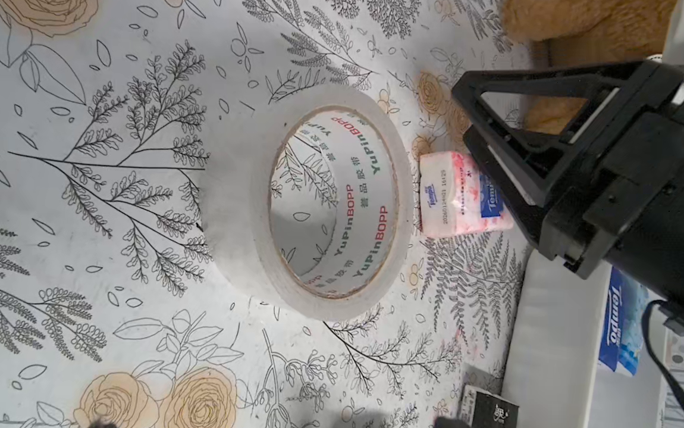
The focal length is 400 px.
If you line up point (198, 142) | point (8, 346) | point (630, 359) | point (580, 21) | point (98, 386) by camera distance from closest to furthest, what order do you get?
1. point (8, 346)
2. point (98, 386)
3. point (198, 142)
4. point (580, 21)
5. point (630, 359)

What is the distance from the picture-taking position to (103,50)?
0.490 feet

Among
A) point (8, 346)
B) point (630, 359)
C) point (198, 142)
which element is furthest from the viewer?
point (630, 359)

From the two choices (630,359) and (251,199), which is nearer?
(251,199)

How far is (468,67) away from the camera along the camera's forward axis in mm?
337

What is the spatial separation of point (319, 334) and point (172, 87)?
146 mm

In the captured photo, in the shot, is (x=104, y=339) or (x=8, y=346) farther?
(x=104, y=339)

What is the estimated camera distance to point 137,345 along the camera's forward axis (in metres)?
0.16

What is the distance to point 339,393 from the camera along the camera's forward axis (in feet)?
0.79

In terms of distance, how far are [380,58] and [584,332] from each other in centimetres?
23.5

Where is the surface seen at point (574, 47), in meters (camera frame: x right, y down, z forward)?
(0.191, -0.133, 0.383)

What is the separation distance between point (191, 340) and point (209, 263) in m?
0.03

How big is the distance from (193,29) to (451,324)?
0.845ft

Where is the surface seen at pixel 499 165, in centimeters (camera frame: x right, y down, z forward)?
(9.6, -2.9, 27.9)

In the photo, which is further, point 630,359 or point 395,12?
point 630,359

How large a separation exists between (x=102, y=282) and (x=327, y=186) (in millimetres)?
130

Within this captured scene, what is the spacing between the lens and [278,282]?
156mm

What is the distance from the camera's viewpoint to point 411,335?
287mm

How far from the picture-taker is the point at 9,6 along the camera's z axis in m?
0.13

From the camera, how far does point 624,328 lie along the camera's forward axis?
36.7 centimetres

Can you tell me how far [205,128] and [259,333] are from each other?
3.92 inches

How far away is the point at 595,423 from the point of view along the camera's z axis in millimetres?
437

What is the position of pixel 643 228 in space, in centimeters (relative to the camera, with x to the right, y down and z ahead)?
(12.6, 0.6, 19.9)
